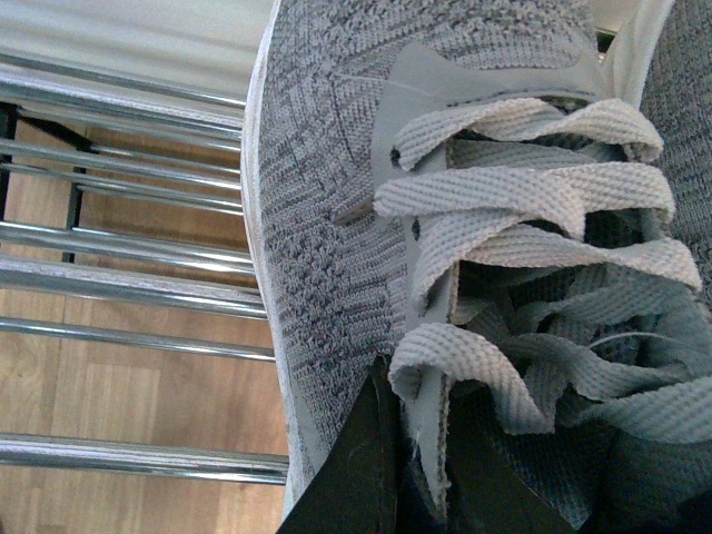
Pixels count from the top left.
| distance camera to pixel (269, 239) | 4.2 in |
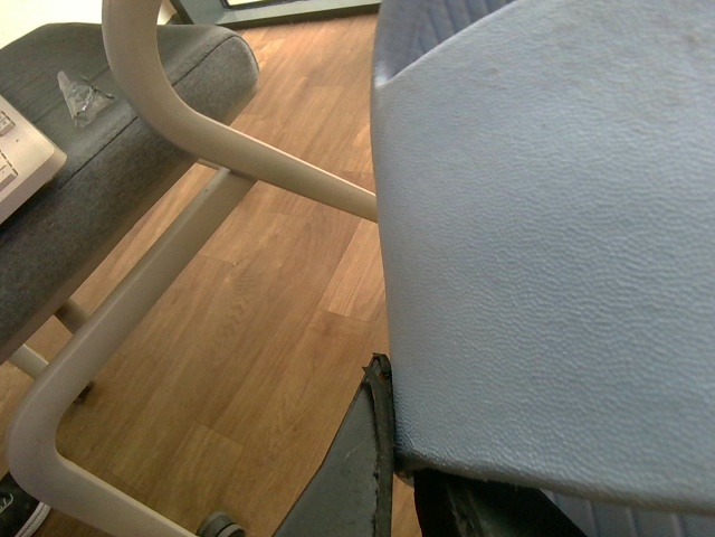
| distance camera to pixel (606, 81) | 2.3 in |
